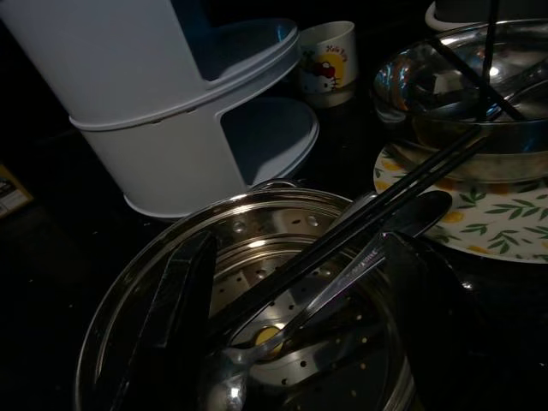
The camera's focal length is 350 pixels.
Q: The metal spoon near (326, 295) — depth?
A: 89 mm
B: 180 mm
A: B
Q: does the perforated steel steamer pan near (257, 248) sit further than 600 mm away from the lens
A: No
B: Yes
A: A
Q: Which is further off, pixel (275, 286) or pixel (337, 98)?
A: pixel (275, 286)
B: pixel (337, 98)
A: B
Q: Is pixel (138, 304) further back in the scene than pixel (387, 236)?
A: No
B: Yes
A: B
